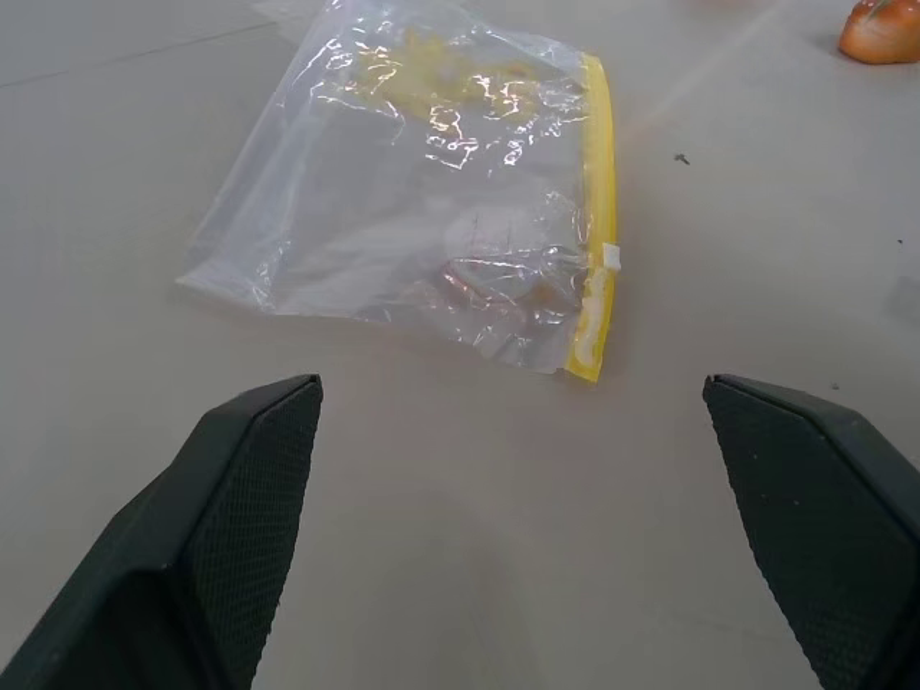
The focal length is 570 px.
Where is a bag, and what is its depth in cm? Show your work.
Location: (420, 183)
Edge pixels: (252, 135), (613, 212)
Size in pixels = sqrt((613 - 252)**2 + (212 - 135)**2) = 369 px
True size ~ 14.5 cm
Depth = focal length * true size / size in pixels = 570 * 14.5 / 369 = 22.4 cm
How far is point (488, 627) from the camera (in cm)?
11.6
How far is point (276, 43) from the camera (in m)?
0.270
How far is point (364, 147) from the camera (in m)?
0.225
